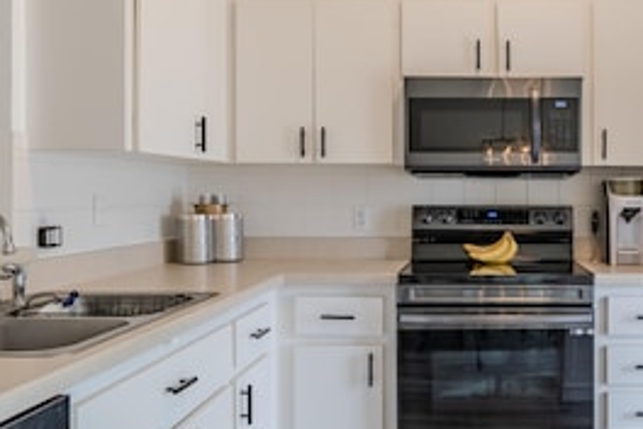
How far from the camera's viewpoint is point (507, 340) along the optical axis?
2.82m

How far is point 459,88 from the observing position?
3128 millimetres

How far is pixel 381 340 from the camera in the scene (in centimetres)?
298

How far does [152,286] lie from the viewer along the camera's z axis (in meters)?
2.69

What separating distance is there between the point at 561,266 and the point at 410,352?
2.80 ft

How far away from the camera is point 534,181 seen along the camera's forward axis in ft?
11.2

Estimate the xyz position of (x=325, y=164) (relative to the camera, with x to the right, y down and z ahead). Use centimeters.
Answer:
(4, -23, 352)

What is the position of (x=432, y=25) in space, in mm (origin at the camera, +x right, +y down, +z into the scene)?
(508, -841, 3267)

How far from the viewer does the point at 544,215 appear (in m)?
3.38

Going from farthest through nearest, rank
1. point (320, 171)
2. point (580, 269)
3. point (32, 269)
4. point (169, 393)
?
point (320, 171) > point (580, 269) > point (32, 269) > point (169, 393)

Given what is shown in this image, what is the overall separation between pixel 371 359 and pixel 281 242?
92 centimetres

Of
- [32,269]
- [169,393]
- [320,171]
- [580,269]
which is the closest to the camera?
[169,393]

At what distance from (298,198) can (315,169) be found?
0.54ft

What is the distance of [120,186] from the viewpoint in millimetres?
3089

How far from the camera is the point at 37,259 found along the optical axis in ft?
8.26

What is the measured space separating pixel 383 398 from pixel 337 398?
187 mm

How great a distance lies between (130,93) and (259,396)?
1.15m

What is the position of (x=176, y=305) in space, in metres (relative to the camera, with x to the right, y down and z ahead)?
(-0.41, 0.27, 2.29)

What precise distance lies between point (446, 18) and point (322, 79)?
2.03 feet

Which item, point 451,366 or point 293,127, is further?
point 293,127

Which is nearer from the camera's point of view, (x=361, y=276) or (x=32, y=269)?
(x=32, y=269)

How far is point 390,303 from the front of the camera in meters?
2.97

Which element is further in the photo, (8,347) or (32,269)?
(32,269)
